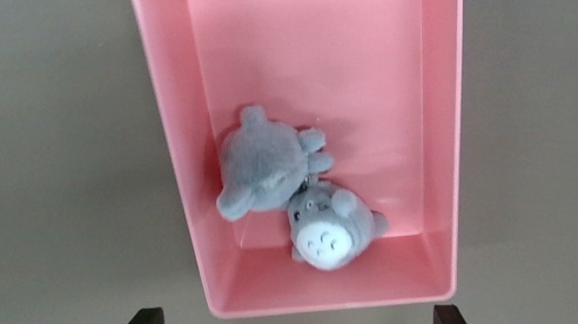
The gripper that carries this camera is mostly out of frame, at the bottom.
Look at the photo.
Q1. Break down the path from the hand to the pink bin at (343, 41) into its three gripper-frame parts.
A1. That's 0.03 m to the right, 0.13 m up and 0.29 m forward.

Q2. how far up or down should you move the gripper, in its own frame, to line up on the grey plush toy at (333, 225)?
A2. The TCP, moving up or down in the tool frame to center on the grey plush toy at (333, 225), needs to go 0.05 m down.

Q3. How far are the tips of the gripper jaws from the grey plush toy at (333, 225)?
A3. approx 0.28 m

